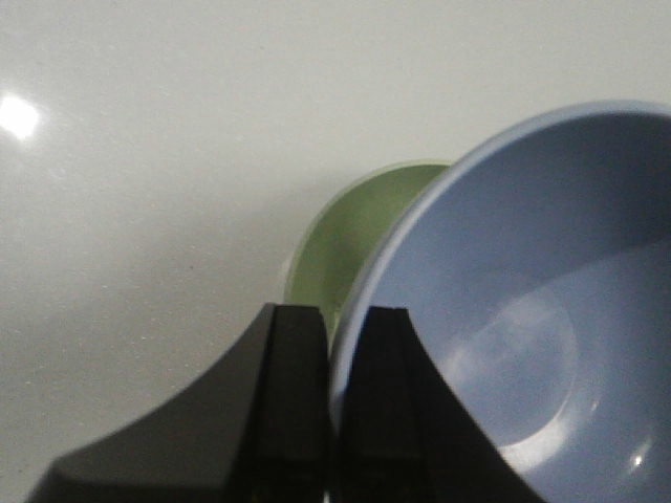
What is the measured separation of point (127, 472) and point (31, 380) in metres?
0.22

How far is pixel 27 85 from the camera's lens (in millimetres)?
264

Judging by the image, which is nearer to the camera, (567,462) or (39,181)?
(567,462)

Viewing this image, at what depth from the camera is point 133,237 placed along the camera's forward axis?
258mm

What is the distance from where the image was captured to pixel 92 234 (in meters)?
0.26

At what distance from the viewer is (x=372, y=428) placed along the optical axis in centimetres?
7.7

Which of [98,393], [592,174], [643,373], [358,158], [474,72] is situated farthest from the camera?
[474,72]

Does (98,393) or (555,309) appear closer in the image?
(555,309)

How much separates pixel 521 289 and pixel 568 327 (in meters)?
0.02

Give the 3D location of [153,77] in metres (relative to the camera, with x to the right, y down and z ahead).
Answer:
(-0.097, -0.081, 0.276)

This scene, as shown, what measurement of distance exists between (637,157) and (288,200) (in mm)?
175

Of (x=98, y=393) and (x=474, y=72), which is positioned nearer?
(x=98, y=393)

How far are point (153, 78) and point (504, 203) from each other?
21.0 centimetres

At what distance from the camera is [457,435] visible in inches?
2.99

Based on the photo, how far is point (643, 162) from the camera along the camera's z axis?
13.5cm

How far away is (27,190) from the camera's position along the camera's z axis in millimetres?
254

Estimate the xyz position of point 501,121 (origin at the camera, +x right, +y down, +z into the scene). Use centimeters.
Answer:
(9.8, -6.4, 30.6)

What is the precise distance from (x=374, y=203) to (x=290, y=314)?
12.0 centimetres

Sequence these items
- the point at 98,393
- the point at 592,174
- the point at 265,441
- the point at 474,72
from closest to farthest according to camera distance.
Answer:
the point at 265,441 → the point at 592,174 → the point at 98,393 → the point at 474,72

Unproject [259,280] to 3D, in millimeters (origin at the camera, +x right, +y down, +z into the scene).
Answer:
(-40, 27, 264)

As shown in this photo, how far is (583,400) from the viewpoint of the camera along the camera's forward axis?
162mm

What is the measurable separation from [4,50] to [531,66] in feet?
0.96

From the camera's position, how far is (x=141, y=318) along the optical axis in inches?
9.90
